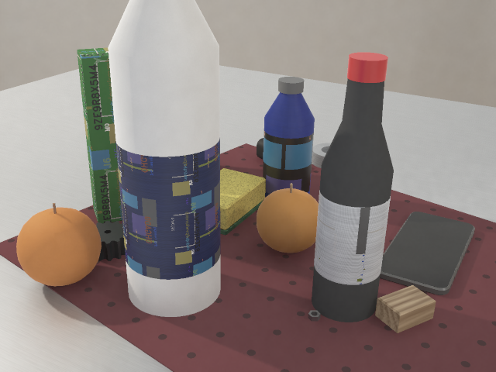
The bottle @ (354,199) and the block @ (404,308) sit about 11.3 cm from each other.
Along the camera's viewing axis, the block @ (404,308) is 51.5 cm out.
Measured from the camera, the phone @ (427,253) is 62.5 cm away.
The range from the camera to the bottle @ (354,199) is 48.0 cm.
